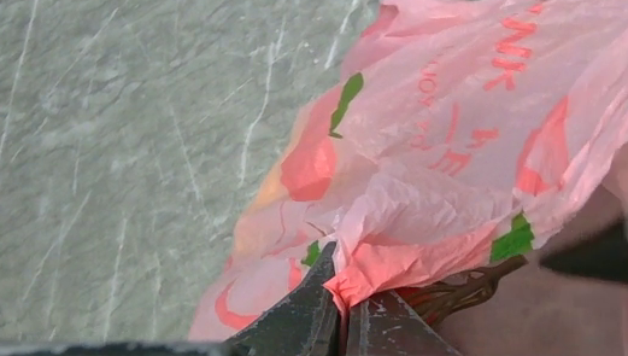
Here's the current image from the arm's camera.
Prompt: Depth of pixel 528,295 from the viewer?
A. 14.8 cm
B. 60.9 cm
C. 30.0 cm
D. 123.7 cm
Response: C

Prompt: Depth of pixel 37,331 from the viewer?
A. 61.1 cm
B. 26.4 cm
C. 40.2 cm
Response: C

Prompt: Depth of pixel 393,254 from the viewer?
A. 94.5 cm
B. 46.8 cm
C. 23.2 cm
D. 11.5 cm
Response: D

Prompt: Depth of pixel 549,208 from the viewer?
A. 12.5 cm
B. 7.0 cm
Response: A

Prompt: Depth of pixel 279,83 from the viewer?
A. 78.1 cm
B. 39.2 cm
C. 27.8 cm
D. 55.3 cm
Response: B

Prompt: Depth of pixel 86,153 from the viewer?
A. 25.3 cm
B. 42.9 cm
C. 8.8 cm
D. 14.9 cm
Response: B

